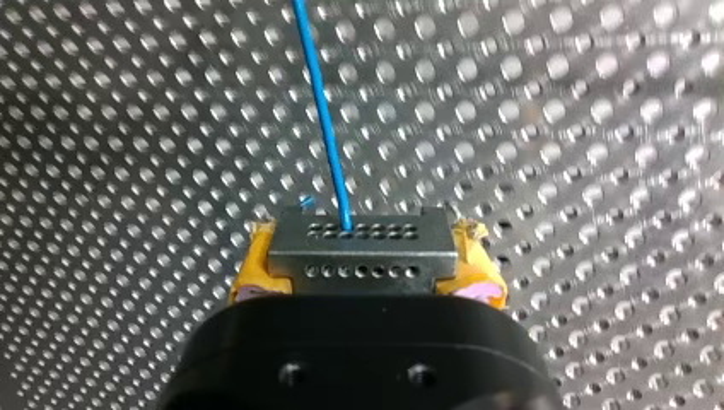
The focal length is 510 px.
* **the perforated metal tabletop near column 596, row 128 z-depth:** 23.5 cm
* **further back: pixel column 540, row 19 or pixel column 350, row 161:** pixel column 350, row 161
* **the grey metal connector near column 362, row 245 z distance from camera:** 12.1 cm
